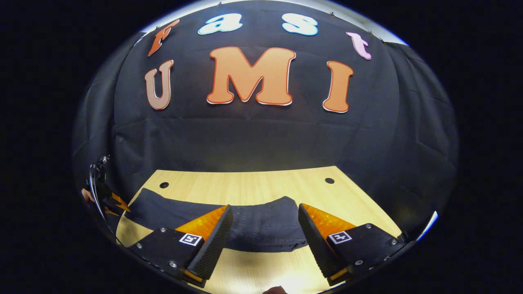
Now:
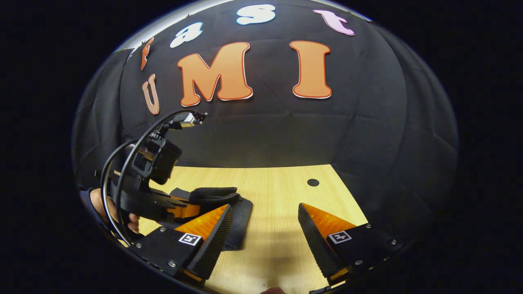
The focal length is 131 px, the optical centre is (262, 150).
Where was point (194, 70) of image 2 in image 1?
[232, 64]
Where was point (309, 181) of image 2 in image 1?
[326, 180]
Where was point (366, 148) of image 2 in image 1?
[363, 152]
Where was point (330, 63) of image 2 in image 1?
[351, 84]
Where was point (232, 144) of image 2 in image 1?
[259, 148]
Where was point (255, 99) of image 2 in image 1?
[291, 107]
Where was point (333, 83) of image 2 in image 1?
[350, 100]
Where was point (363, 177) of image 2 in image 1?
[359, 176]
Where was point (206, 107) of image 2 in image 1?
[239, 108]
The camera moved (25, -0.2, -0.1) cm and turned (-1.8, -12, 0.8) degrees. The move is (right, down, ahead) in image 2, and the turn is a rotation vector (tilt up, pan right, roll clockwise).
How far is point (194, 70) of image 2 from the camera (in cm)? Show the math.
Match in image 1: (232, 64)
Lens distortion: too large to triangulate
Depth by eye ≈ 39.9 cm
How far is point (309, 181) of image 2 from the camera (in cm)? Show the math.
Match in image 1: (326, 180)
Lens distortion: too large to triangulate
Depth by eye ≈ 52.8 cm
